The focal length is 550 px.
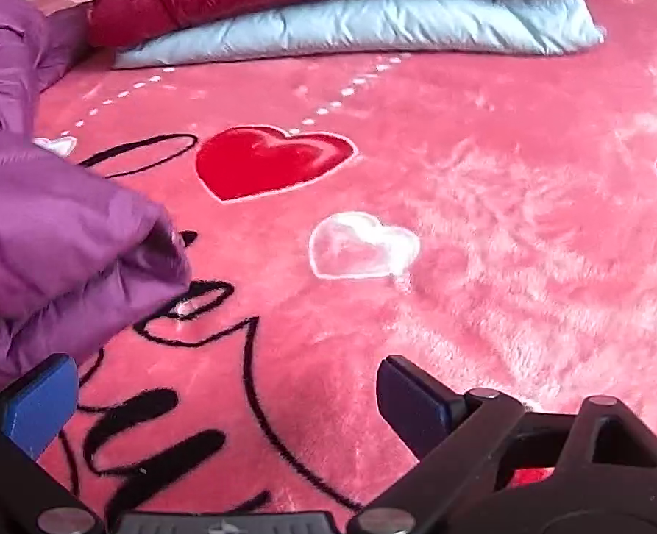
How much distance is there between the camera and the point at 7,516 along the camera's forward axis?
5.7 centimetres

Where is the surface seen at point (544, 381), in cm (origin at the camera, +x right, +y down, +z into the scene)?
(8.3, 4.3, 19.4)

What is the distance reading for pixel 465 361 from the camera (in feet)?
0.668

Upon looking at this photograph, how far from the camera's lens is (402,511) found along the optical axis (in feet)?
0.213

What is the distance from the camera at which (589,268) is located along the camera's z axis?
0.780 feet

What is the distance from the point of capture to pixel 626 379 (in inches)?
7.30

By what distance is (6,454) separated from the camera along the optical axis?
6.8cm

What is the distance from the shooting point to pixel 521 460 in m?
0.090

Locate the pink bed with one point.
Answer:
[515,236]

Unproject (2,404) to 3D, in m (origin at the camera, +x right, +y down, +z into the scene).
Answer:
(-0.060, 0.026, 0.086)

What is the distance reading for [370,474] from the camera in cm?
16.9
